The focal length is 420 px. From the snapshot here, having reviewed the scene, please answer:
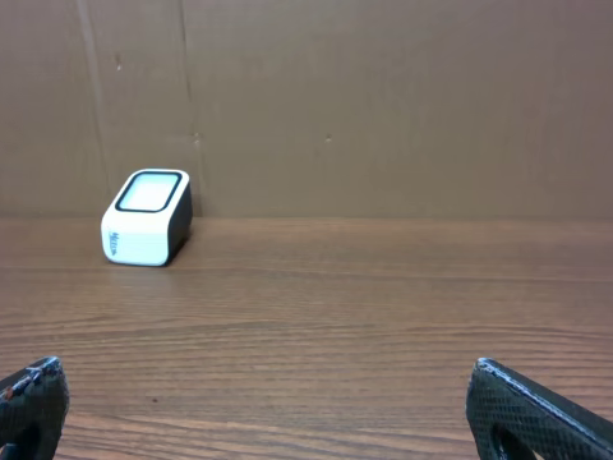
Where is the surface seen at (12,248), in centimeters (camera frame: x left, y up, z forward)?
(41.2, -2.6, 53.8)

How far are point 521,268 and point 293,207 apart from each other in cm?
30.9

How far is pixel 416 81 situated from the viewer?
556mm

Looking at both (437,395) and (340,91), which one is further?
(340,91)

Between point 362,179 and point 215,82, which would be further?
point 362,179

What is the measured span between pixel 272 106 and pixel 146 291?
300 millimetres

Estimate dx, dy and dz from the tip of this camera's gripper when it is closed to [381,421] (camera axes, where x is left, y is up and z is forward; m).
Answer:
(-0.063, -0.103, 0.209)

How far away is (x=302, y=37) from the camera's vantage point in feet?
1.75

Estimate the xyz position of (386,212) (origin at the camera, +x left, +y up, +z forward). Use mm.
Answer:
(-118, 26, 637)

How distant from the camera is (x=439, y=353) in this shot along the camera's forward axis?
1.215 ft

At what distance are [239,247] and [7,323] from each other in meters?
0.28

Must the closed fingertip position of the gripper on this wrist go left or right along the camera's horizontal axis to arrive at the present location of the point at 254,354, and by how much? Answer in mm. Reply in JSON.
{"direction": "left", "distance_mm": 36}

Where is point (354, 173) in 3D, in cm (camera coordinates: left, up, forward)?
(-6.8, 8.2, 61.1)

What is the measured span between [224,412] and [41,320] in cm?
23.2

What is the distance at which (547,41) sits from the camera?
0.54 meters

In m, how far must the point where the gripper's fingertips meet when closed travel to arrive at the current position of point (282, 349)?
0.28

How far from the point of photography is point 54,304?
42.2 centimetres

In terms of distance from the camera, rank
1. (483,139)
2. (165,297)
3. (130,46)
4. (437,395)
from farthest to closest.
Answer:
(483,139) → (130,46) → (165,297) → (437,395)

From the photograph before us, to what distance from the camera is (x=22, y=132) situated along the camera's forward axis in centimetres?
58.7

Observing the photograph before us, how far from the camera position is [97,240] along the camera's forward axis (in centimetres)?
56.0

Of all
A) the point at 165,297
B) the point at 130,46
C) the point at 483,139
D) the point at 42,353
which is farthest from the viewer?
the point at 483,139

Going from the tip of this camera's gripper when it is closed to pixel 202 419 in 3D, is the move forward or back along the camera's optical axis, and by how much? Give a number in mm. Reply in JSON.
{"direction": "forward", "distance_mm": 204}

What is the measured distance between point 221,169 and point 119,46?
8.50 inches

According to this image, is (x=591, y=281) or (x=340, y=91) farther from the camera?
(x=340, y=91)

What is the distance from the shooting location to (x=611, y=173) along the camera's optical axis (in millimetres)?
608

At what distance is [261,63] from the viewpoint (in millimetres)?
547

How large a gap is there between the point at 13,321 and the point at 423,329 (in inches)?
16.02
